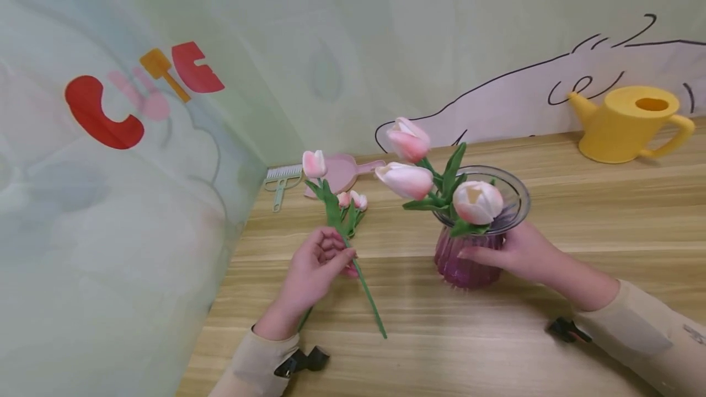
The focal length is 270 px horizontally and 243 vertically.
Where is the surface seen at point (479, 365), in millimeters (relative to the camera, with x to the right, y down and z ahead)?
(160, 256, 373)

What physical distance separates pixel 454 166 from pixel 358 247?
0.997 feet

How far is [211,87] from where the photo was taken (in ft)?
1.75

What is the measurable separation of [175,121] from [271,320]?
1.310 ft

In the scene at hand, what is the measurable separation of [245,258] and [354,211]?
25.6 centimetres

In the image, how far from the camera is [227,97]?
55.9 centimetres

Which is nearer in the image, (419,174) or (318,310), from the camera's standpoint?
(419,174)

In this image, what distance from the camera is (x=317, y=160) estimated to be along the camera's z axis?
1.228 ft

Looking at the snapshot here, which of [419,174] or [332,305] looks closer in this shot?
[419,174]

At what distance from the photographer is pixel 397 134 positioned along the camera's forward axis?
0.24m

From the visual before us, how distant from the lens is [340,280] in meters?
0.48

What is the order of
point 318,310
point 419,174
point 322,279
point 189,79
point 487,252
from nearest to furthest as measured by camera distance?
point 419,174
point 487,252
point 322,279
point 318,310
point 189,79

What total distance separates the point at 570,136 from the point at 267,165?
2.337ft

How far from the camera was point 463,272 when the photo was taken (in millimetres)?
377

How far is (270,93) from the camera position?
0.57 m

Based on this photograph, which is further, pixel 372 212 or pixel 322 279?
pixel 372 212

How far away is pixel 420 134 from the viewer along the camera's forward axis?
0.24 meters

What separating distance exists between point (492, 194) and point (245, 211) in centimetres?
57.5

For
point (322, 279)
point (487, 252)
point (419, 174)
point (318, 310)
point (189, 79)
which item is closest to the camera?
point (419, 174)

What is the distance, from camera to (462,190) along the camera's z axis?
18.0cm

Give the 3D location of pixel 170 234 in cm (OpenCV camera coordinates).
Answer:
(-30.6, 6.3, 42.6)

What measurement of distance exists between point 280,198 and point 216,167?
0.530ft

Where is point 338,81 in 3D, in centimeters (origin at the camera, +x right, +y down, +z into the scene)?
(-5.1, -25.6, 53.3)
